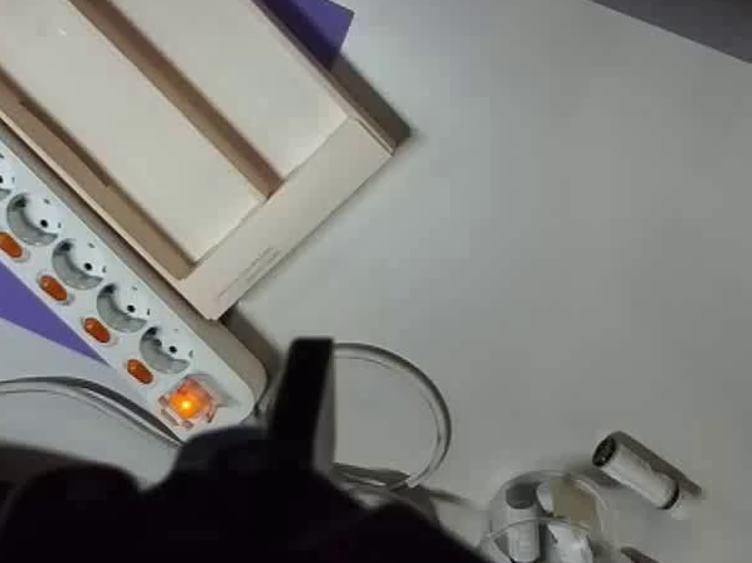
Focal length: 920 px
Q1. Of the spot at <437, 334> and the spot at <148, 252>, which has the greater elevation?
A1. The spot at <148, 252>

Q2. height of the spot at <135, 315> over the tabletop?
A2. 24 mm

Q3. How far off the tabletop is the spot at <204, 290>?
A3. 21 mm

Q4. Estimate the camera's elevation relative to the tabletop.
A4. 588 mm

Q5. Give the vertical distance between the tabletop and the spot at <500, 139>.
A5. 0 mm

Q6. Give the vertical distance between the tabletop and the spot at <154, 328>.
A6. 25 mm

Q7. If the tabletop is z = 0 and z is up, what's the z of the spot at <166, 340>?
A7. 26 mm

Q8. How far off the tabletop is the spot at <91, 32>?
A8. 17 mm

